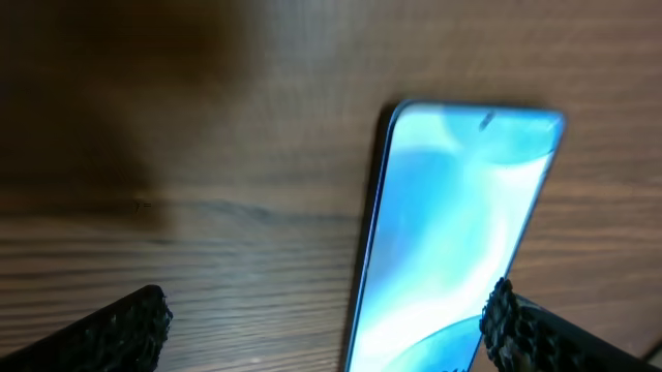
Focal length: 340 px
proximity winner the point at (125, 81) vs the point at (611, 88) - The point at (125, 81).
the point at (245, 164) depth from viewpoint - 11 cm.
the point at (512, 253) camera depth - 16 cm.
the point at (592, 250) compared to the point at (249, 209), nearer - The point at (249, 209).
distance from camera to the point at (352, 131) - 12 cm.
